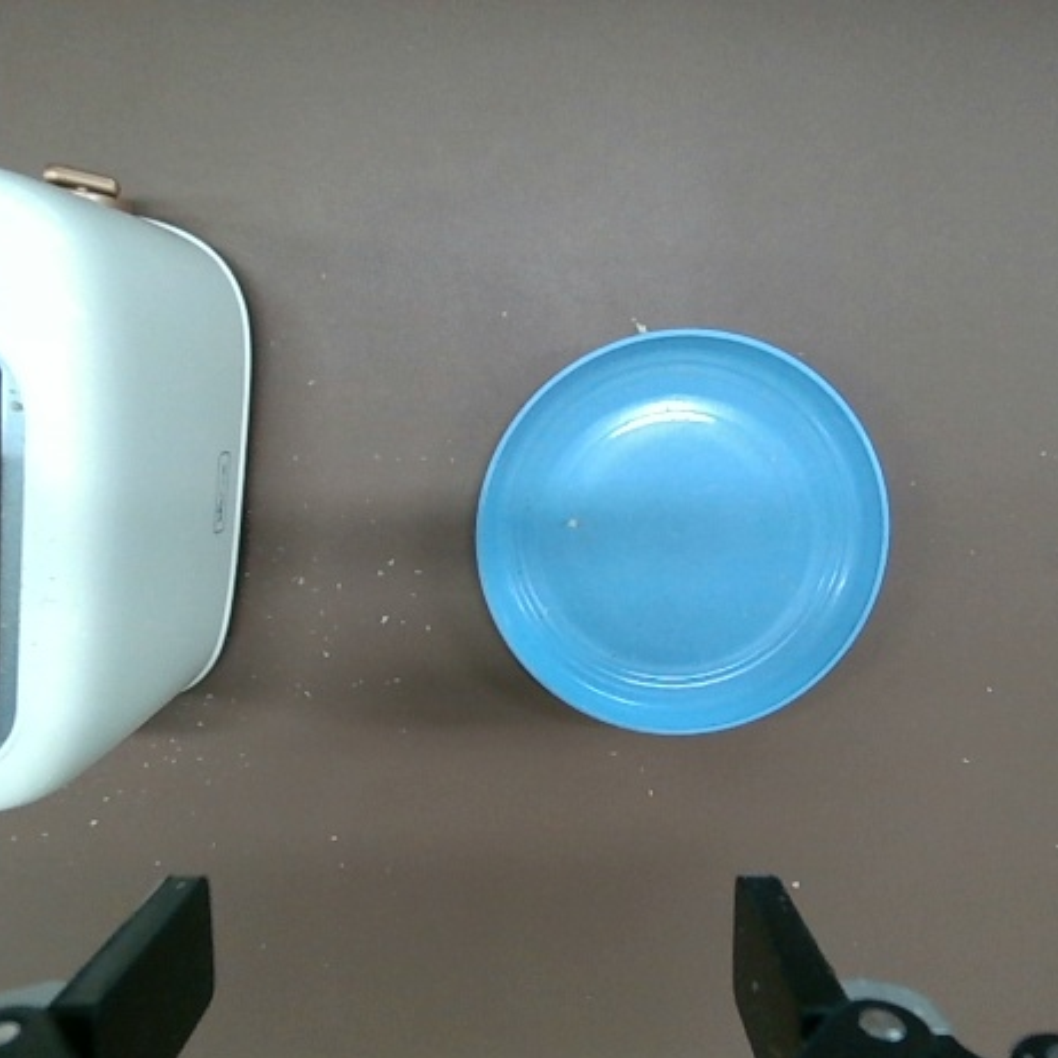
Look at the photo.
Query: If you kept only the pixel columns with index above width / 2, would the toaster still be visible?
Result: no
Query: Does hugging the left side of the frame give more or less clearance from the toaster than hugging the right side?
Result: less
